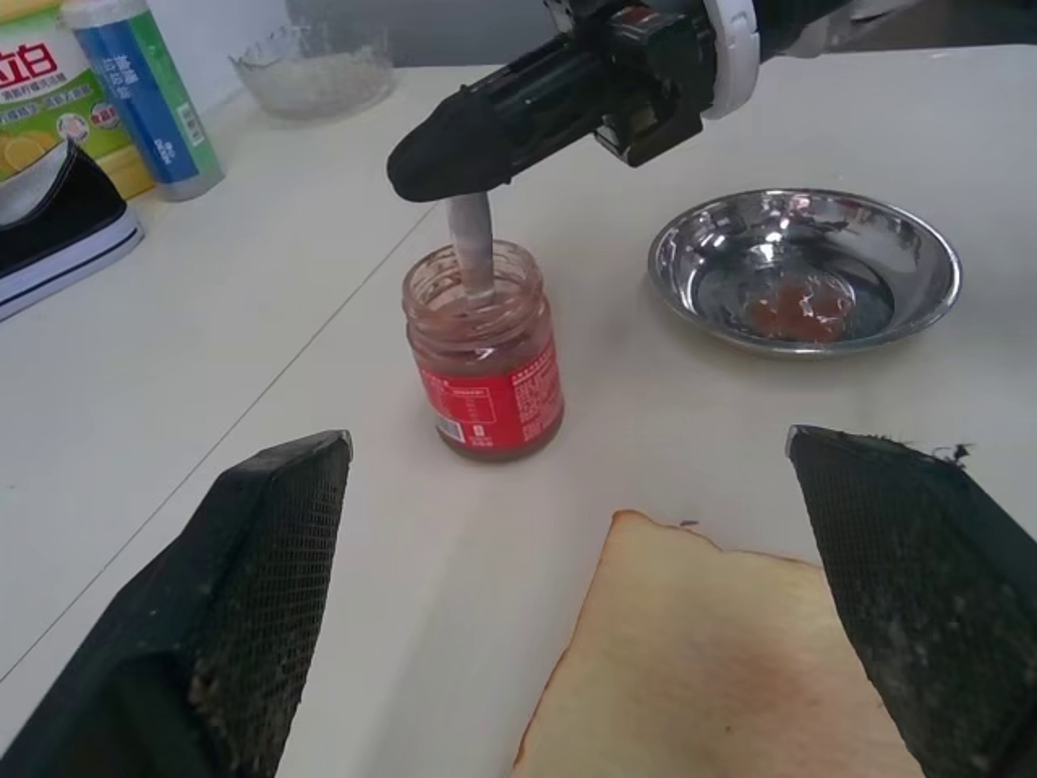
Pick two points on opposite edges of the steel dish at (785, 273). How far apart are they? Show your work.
True span: about 13.6 cm
Edge pixels: (650, 273), (961, 273)
Span in pixels = 961 - 650 = 311 px
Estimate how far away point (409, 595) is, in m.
0.23
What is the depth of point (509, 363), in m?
0.24
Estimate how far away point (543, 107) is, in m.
0.20
